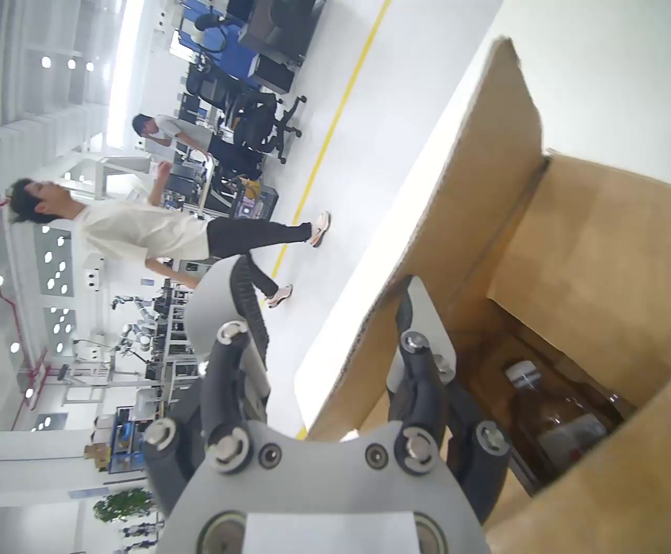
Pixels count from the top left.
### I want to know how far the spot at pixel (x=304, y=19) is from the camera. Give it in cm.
That's 242.6 cm.

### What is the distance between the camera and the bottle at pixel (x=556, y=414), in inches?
I'd say 9.1 in.

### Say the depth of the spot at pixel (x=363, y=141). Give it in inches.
It's about 63.2 in away.

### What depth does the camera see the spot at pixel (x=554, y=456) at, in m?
0.211 m, roughly.

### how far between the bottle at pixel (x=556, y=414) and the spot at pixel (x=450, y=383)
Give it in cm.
It comes to 25.7 cm.

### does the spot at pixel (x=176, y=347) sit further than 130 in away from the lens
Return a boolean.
true

